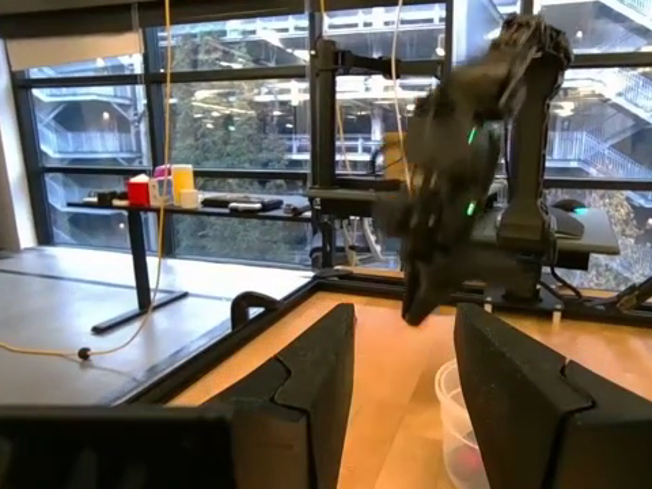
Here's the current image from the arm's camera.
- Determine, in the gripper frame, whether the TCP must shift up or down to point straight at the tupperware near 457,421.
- Down.
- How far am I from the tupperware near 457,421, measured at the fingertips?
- 24.2 centimetres.
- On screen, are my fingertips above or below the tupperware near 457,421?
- Above.
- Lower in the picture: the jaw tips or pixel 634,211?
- The jaw tips.
